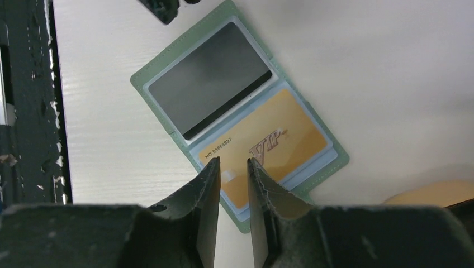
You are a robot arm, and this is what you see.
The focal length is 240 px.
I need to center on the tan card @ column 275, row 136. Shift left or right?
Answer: Right.
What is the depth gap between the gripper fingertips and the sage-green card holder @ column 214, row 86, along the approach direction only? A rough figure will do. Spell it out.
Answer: Seventy-two millimetres.
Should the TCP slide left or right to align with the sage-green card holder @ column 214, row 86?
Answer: Left.
